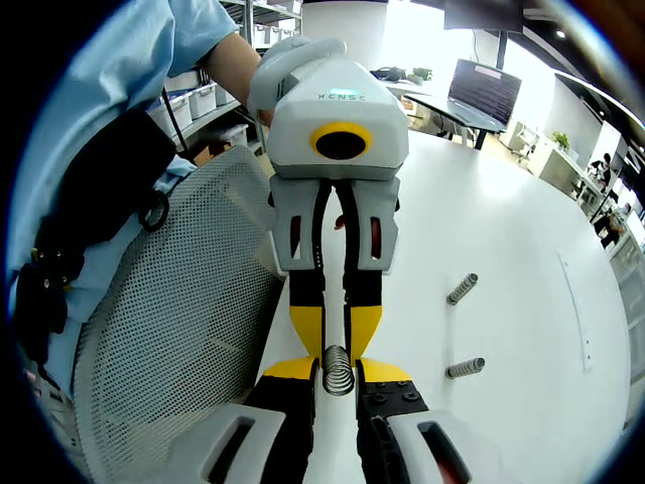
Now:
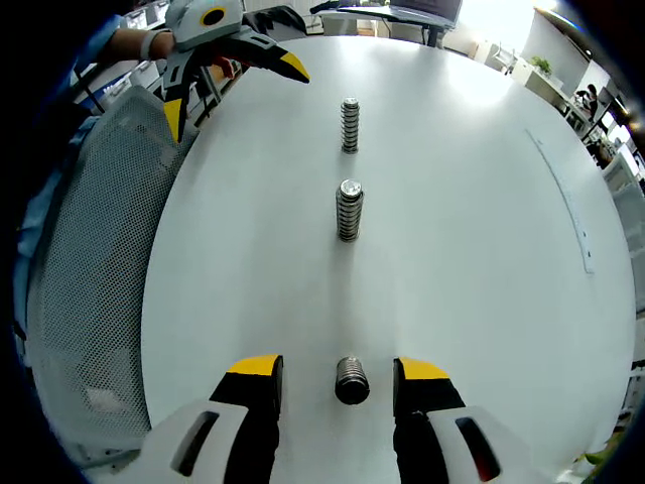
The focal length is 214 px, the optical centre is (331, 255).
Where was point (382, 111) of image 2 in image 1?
[466, 253]
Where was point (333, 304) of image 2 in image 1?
hidden
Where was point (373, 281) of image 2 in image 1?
[457, 402]
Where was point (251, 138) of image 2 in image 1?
hidden
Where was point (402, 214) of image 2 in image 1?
[477, 355]
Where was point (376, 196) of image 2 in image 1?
[463, 341]
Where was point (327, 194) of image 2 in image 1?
[434, 338]
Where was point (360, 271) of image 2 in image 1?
[450, 396]
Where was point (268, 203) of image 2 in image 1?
[391, 341]
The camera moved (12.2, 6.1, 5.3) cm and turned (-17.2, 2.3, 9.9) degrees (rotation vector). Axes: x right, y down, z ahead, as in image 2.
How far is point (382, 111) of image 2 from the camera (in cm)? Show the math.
Same point in image 1: (466, 253)
Lens distortion: too large to triangulate
Estimated depth ≈ 22.3 cm
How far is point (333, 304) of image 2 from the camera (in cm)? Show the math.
Same point in image 1: hidden, so can't triangulate
Estimated depth ≈ 15.1 cm
